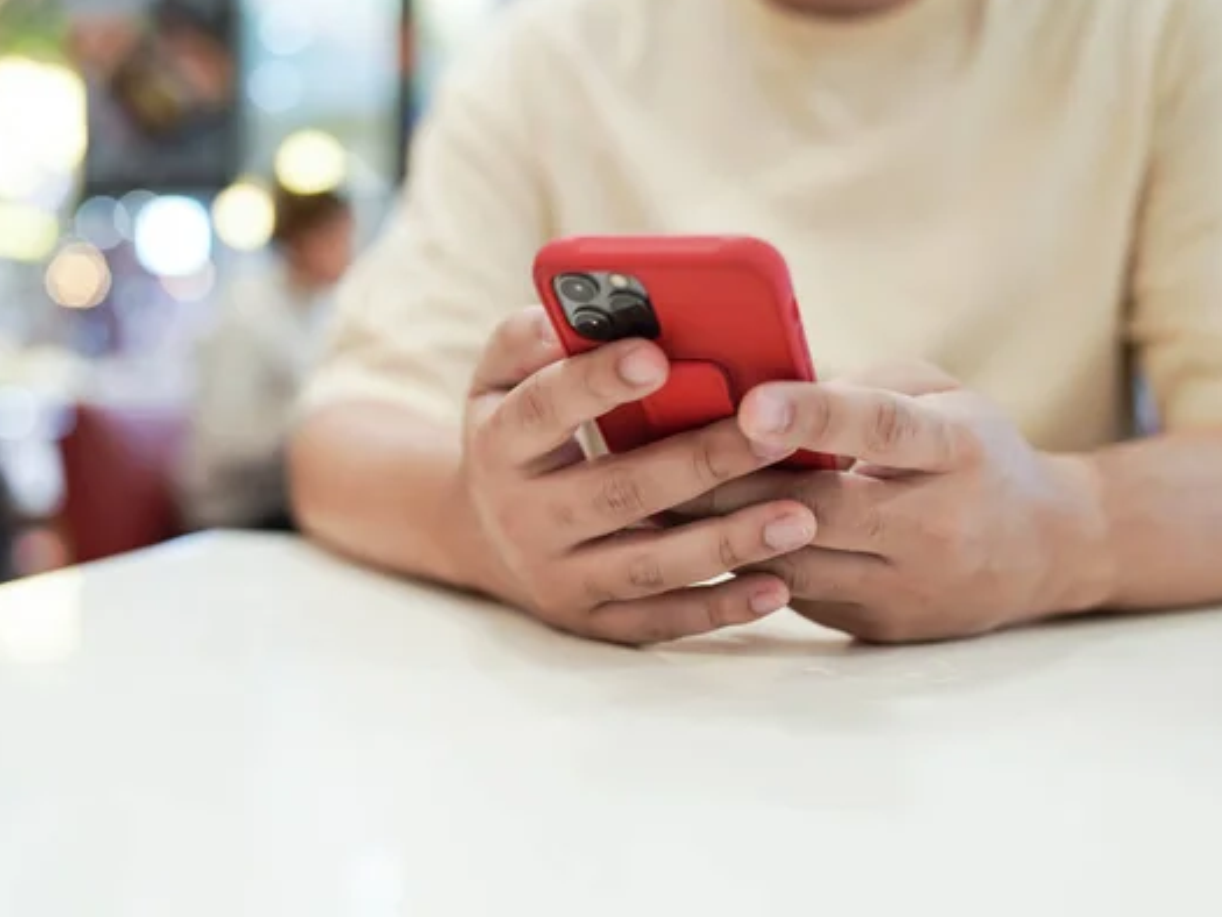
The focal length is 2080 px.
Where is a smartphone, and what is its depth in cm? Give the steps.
Position in the image: (685, 320)
Endpoints: (536, 264), (813, 378)
Apparent size = sqrt((813 - 536)**2 + (378 - 264)**2) = 300 px
Actual size ~ 9.5 cm
Depth = focal length * actual size / apparent size = 2080 * 9.5 / 300 = 65.9 cm
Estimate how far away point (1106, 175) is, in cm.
97.8
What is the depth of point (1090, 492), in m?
0.777
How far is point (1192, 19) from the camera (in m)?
0.958
